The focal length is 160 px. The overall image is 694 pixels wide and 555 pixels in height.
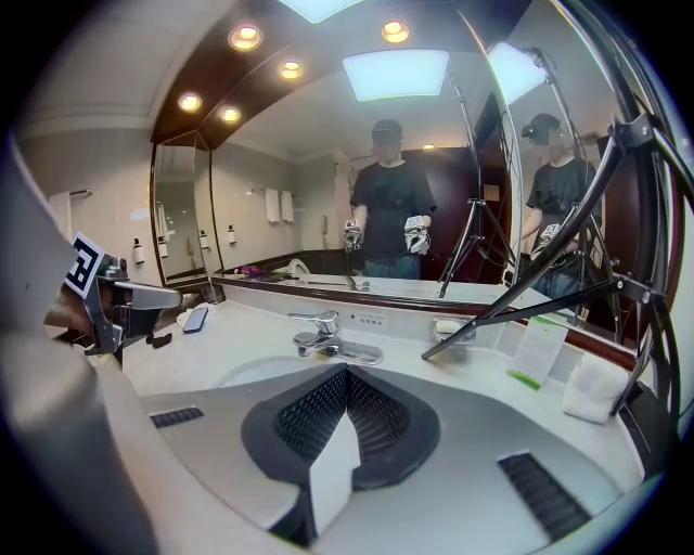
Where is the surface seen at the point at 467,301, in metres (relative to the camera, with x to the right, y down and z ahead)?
(0.287, 0.052, 0.342)

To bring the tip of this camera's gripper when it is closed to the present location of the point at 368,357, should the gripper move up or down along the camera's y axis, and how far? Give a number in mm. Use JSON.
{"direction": "down", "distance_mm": 137}

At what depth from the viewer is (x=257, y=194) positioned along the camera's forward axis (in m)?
1.459

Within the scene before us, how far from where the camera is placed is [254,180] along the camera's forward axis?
1398 millimetres

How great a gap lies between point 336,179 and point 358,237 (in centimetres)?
135.3

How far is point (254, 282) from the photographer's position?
2.121ft

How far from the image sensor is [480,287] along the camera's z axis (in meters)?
0.725

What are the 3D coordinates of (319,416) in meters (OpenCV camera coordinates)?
(-0.017, 0.078, 0.077)

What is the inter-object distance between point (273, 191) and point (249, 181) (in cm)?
27.8

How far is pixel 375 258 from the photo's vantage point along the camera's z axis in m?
1.092

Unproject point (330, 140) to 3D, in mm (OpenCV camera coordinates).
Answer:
(-214, -1624, 1550)

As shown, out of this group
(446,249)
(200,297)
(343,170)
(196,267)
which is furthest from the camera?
(343,170)

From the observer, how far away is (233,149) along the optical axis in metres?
1.123

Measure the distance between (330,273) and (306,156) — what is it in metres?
1.583

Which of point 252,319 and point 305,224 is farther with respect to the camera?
point 305,224

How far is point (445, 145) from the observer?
1.263 metres

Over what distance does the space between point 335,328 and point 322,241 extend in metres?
1.811

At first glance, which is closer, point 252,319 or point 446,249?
point 252,319

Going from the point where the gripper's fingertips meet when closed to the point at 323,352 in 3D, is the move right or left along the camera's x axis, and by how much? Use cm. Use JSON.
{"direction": "left", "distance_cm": 5.9}

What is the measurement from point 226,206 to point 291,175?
38.86 inches

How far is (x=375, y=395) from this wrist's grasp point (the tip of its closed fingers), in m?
0.037

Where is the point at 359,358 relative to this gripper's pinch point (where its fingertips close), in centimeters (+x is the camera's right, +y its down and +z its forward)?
(3.4, 14.0, 27.5)

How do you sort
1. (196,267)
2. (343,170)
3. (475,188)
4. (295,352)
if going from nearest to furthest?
(295,352) → (475,188) → (196,267) → (343,170)

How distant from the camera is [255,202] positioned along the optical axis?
1.454m

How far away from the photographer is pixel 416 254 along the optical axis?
103.2cm

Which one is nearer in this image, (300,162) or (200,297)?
(200,297)

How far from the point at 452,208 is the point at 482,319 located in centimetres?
161.6
